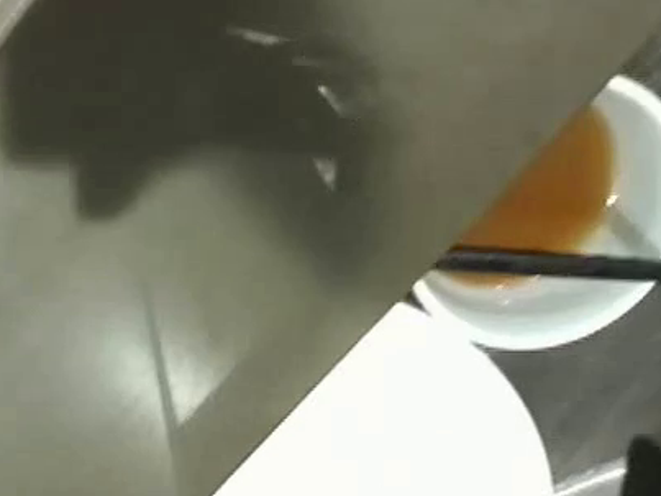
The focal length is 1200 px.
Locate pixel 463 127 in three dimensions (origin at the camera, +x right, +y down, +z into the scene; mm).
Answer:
(24, -23, 244)

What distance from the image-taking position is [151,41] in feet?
0.740

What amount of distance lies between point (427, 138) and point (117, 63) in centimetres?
6.1

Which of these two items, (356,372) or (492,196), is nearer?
(492,196)

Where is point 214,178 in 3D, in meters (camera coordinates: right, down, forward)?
(-0.023, -0.014, 0.236)

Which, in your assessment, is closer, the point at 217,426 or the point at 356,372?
the point at 217,426

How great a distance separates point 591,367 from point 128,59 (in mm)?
311

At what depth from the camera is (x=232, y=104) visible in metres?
0.233

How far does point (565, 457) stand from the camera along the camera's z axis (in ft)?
1.643

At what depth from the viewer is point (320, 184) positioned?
0.241 metres

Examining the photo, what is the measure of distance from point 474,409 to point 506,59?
7.05 inches

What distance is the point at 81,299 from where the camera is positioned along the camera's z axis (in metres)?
0.239

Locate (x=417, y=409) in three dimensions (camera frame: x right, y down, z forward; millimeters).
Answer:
(27, 53, 400)

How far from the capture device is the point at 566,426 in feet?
1.629

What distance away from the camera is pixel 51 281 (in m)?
0.236

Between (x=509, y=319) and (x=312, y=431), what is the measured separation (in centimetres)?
7.2

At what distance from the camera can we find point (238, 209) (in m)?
0.239

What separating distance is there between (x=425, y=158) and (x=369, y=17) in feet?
0.098

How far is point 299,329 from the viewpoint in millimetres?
250
